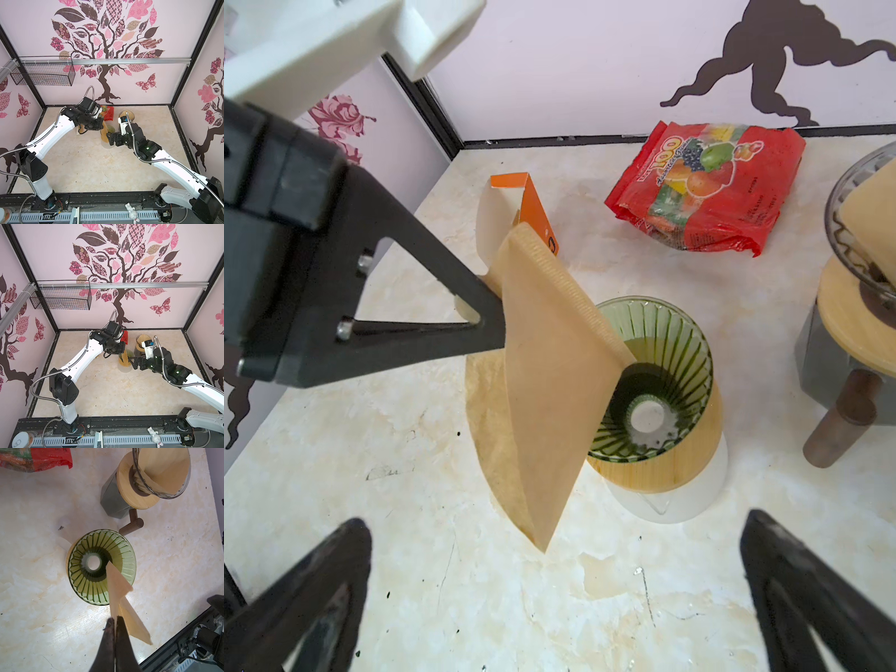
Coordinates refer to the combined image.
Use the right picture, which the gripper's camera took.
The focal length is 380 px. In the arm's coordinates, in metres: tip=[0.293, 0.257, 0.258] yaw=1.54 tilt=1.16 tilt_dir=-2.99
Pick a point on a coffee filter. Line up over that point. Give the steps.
Coffee filter: pixel (550, 379)
Where the gripper would land: (682, 595)
Offset right in the picture ≈ -0.017 m
Offset up in the picture ≈ 0.066 m
Picture right, in the arm's axes = (cos(yaw), sin(yaw)) = (cos(1.54), sin(1.54)) = (0.031, 1.000)
Picture up, in the arm's axes = (-sin(yaw), cos(yaw)) = (-1.000, 0.031)
Move = offset right × picture right + offset up × picture up = -0.017 × (0.031, 1.000) + 0.066 × (-1.000, 0.031) = (-0.067, -0.015) m
New position = tip + move = (0.293, 0.257) + (-0.067, -0.015) = (0.226, 0.242) m
Length of the move = √((-0.067)² + (-0.015)²) = 0.069 m
Lined up before moving (within 0.02 m)? 0.069 ≥ 0.02, so no
